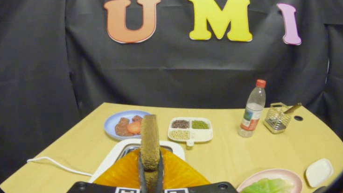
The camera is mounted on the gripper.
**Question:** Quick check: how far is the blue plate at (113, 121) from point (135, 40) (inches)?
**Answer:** 19.1 inches

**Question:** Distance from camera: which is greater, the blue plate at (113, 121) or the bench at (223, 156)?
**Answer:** The blue plate

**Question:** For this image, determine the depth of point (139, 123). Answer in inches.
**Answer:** 22.6 inches

